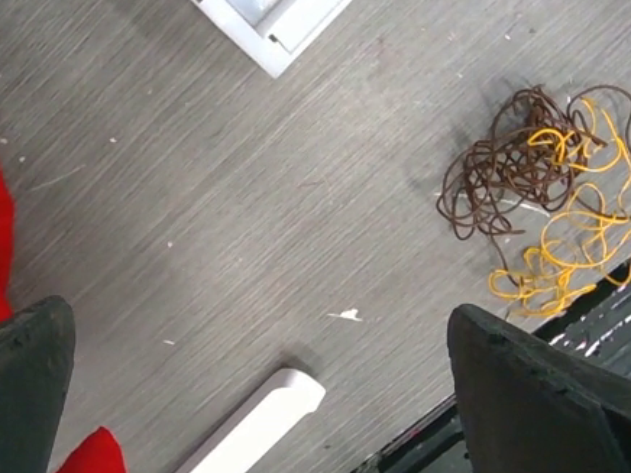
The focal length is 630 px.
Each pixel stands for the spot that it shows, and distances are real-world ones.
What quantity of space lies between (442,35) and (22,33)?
241mm

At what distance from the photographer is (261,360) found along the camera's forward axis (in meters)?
0.426

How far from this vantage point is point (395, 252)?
0.412 m

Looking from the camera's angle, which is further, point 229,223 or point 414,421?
point 414,421

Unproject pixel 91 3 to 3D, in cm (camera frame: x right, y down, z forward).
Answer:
(-12.5, -13.0, 34.0)

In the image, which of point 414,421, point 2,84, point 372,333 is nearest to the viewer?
point 2,84

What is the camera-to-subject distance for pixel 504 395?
114mm

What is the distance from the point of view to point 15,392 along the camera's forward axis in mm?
109

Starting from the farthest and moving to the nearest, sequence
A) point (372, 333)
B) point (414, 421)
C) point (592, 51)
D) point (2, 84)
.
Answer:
point (414, 421)
point (372, 333)
point (592, 51)
point (2, 84)

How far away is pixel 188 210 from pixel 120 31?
11.2cm

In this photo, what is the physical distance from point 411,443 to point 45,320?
38.5 centimetres

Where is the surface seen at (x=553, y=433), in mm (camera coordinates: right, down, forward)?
(35, 29, 95)

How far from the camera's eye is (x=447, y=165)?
1.302 ft

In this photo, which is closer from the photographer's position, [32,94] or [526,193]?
[32,94]

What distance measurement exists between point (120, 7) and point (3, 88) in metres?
0.083

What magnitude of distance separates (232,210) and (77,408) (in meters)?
0.179

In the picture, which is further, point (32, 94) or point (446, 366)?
point (446, 366)

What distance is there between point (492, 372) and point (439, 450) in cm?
37.3

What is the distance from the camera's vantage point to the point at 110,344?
0.409 meters

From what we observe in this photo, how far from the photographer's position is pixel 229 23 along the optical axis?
11.22 inches

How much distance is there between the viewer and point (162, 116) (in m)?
0.365

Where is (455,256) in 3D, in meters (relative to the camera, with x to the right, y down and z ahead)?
(0.091, 0.013, 0.418)

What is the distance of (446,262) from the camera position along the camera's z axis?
1.374 feet
